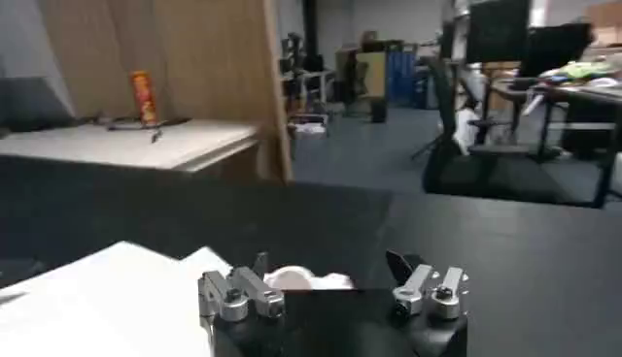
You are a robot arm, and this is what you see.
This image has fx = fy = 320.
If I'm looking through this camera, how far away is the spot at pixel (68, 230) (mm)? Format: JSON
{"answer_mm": 440}
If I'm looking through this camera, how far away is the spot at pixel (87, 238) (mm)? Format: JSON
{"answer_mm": 417}
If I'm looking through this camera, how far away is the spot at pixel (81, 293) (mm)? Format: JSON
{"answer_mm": 303}
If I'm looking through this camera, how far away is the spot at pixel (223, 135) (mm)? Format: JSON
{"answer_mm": 1110}
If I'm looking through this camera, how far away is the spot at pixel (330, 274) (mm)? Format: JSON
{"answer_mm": 326}
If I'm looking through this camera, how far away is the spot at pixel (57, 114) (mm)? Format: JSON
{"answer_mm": 1377}
